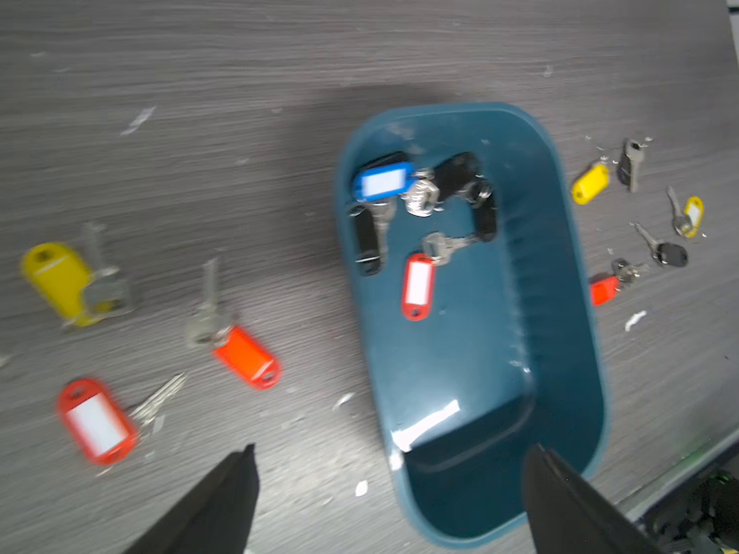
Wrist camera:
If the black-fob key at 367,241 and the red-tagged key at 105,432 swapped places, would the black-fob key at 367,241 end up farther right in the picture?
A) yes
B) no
B) no

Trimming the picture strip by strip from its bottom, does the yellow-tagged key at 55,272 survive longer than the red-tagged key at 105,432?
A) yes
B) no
A) yes

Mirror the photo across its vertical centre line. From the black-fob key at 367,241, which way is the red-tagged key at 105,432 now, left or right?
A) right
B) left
A) right

